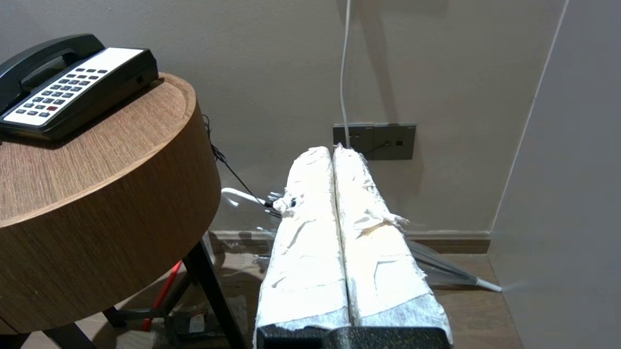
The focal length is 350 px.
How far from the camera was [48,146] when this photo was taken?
0.415 metres

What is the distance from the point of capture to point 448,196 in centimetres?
85.6

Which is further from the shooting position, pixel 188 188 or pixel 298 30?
pixel 298 30

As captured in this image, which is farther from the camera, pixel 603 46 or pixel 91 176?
pixel 603 46

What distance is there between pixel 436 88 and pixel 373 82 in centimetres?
12.2

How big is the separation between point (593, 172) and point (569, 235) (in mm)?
118

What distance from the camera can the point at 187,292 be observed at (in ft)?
2.956

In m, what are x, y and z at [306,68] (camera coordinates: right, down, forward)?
(-0.009, -0.204, 0.683)

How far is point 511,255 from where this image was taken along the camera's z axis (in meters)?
0.802

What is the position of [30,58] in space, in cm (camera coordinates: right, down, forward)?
(-38.1, -15.8, 46.8)

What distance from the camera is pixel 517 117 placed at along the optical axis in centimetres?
71.9

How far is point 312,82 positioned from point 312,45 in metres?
0.072

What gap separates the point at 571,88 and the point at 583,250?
257mm

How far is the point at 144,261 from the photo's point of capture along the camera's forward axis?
1.327 ft

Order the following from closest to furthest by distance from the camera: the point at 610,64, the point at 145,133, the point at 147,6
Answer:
the point at 145,133 < the point at 610,64 < the point at 147,6

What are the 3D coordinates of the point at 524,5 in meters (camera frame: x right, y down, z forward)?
(0.355, -0.281, 0.597)

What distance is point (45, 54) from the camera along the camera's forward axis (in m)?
0.484

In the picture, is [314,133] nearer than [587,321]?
No

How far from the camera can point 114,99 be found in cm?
48.5

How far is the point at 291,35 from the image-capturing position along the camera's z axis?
64.7cm

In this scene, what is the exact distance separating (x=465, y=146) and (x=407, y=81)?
0.205 meters

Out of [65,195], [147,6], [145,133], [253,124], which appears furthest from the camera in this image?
[253,124]

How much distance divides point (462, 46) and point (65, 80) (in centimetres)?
64.0
